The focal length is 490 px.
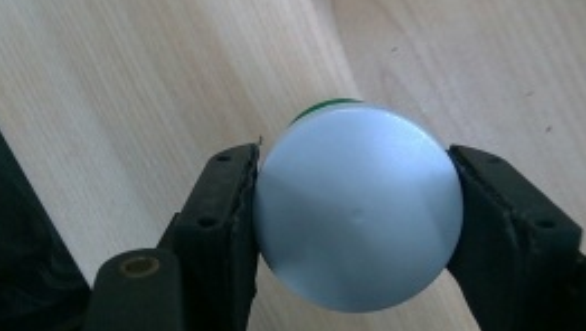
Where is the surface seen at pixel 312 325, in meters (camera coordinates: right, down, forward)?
(0.007, 0.059, 0.181)

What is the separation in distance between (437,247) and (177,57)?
121mm

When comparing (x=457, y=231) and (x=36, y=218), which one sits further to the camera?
(x=36, y=218)

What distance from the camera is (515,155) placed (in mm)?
170

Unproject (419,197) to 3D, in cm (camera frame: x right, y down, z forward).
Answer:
(2.2, 0.6, 8.5)

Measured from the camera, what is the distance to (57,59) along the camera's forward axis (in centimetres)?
17.5

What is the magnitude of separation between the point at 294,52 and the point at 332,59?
0.53 inches

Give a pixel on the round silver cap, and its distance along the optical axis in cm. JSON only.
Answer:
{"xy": [358, 209], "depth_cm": 8.4}

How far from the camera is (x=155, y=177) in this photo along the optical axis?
0.18 m

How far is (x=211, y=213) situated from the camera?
0.251ft

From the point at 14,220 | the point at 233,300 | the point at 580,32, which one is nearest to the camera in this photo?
the point at 233,300

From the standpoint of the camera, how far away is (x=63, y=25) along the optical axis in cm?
17.4

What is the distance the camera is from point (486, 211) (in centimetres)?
8.0

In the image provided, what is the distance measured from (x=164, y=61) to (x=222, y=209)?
0.362ft

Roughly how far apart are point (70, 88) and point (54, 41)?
17 millimetres

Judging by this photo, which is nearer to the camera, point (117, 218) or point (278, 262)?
point (278, 262)

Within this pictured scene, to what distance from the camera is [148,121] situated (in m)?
0.18

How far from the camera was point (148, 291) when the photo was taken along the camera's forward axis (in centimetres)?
6.5
